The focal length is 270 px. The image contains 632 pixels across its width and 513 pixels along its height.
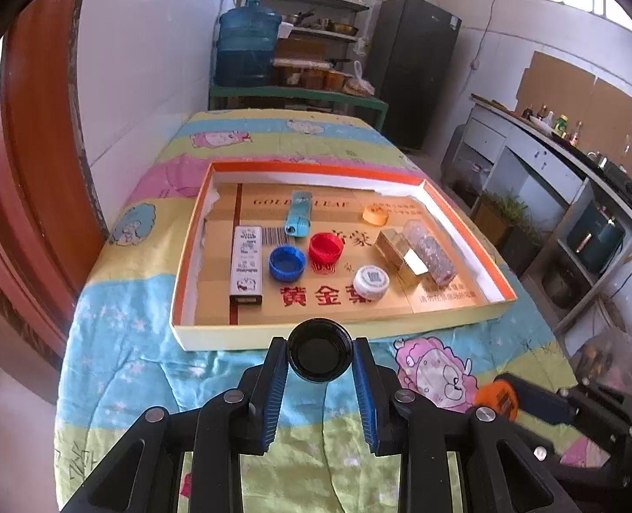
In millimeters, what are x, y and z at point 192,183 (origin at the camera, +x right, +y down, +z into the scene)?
(-158, -96, 308)

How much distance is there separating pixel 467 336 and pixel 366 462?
14.2 cm

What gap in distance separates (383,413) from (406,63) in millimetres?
2356

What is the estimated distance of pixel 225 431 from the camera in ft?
0.195

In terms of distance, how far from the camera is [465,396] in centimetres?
16.1

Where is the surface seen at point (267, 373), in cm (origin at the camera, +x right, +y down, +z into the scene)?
(-1.8, 4.2, 8.9)

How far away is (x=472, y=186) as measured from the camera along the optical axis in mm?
1408

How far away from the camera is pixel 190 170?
0.333m

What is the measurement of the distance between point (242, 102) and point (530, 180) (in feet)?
6.285

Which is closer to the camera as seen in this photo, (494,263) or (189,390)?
(189,390)

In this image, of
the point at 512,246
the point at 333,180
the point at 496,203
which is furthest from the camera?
the point at 496,203

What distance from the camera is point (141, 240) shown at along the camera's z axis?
0.734 feet

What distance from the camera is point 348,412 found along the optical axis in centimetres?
14.8

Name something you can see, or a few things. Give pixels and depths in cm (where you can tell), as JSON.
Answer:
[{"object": "blue lighter", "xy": [298, 214], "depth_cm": 25.5}, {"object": "clear tube", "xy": [428, 249]}, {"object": "patterned quilt", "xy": [123, 360], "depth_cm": 14.0}, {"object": "small orange cap", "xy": [374, 214], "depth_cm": 28.8}, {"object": "gold box", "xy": [398, 249], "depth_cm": 24.3}, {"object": "orange-rimmed cardboard tray", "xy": [283, 330]}]

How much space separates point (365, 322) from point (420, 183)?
0.277 meters

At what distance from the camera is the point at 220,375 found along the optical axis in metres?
0.151

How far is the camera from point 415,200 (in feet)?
1.188

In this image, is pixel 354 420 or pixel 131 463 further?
pixel 354 420
